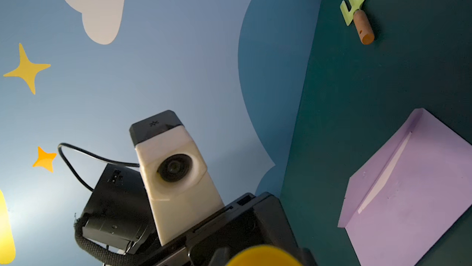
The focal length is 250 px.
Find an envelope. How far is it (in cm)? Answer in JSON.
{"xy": [422, 180], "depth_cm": 29.9}
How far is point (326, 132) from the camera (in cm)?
53.2
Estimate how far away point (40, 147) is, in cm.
59.1
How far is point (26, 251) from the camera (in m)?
0.606
